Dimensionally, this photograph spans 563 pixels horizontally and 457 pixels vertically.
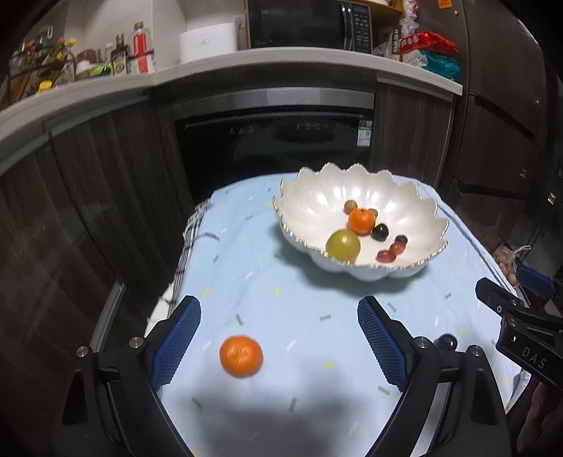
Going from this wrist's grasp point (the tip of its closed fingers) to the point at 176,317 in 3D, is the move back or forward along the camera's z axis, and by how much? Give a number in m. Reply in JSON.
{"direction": "back", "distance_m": 0.045}

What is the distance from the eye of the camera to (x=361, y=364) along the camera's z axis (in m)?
0.19

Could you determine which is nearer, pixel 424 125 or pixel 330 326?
pixel 330 326

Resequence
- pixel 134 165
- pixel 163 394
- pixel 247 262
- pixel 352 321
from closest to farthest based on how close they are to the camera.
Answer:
pixel 163 394 < pixel 352 321 < pixel 247 262 < pixel 134 165

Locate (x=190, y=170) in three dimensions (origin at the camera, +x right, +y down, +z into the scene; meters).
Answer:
(-0.280, -0.217, 0.611)

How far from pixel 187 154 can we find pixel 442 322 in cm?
71.3

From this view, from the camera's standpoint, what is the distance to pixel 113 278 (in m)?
0.33

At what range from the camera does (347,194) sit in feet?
1.35

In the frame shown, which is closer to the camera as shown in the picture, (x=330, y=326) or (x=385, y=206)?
(x=330, y=326)

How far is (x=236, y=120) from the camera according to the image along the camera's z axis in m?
0.52

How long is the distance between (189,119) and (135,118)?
0.17m

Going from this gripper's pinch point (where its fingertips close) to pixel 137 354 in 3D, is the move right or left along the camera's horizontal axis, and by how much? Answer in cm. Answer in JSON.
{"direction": "left", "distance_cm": 5.2}

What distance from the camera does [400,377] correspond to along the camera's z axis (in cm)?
5.8

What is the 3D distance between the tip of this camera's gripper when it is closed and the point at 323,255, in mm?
110

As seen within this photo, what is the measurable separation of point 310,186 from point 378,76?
1.377 feet

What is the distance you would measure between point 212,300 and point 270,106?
499 mm

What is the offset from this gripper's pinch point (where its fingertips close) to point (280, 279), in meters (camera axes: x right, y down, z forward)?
(0.001, 0.018, 0.157)

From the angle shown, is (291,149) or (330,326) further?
(291,149)

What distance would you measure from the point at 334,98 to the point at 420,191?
0.33m

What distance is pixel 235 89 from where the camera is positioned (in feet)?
1.51

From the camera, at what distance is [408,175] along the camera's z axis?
2.114ft

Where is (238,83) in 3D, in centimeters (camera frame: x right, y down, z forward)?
(-10.8, -40.7, 44.9)

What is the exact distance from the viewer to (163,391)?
0.17 m

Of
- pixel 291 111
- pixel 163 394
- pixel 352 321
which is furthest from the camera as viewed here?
pixel 291 111

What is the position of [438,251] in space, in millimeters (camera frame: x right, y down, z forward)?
(204, 14, 226)

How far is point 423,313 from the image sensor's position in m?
0.23

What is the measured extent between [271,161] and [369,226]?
394 millimetres
